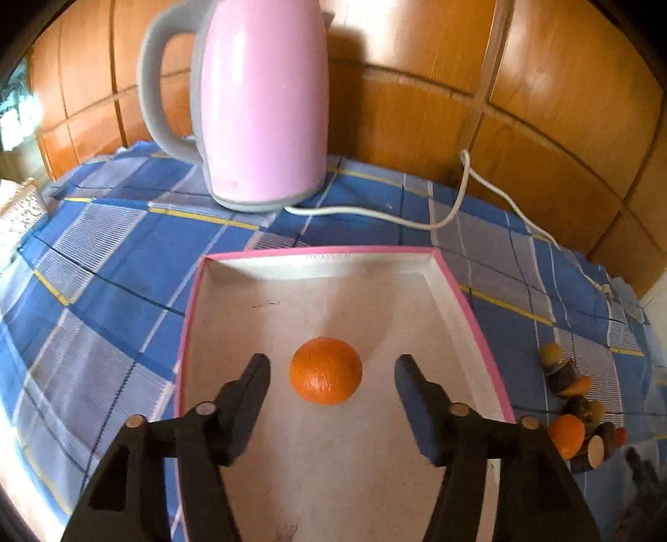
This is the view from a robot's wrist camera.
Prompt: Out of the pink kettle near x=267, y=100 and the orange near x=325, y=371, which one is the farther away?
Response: The pink kettle

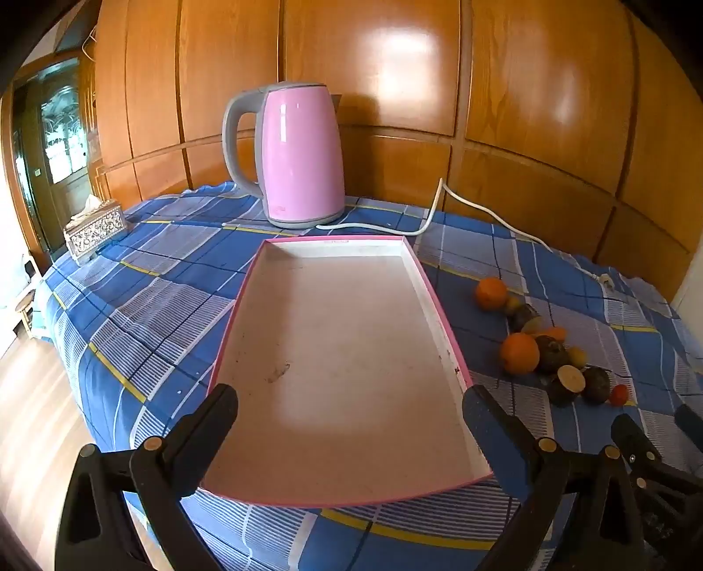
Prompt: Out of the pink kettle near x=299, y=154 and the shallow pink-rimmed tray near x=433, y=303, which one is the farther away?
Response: The pink kettle

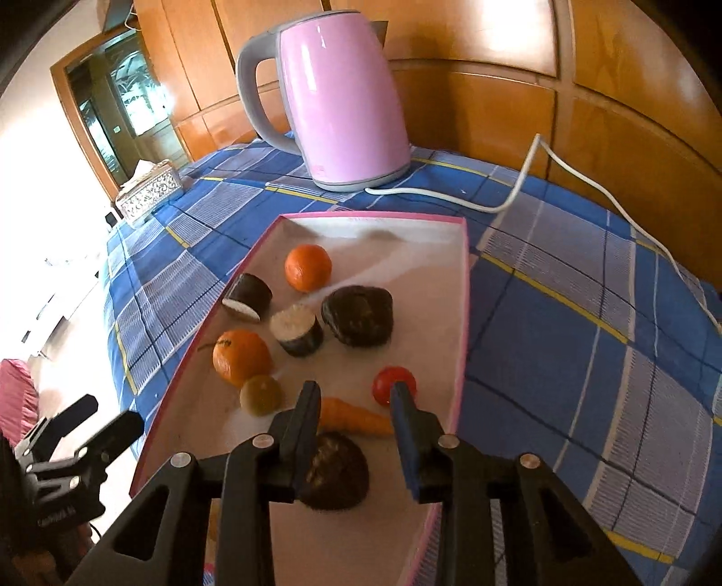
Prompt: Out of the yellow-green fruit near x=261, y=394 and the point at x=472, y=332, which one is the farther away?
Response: The point at x=472, y=332

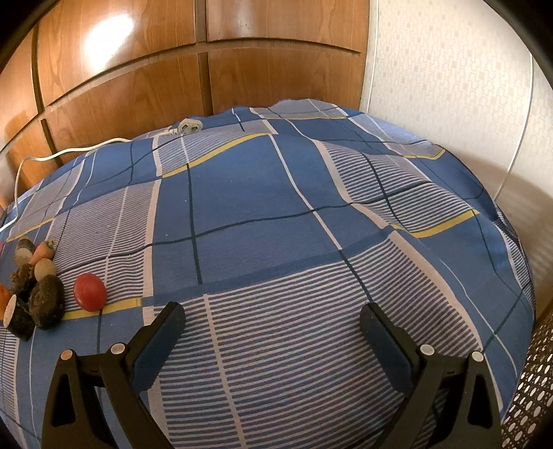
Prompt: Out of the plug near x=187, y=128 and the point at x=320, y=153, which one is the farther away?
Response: The plug near x=187, y=128

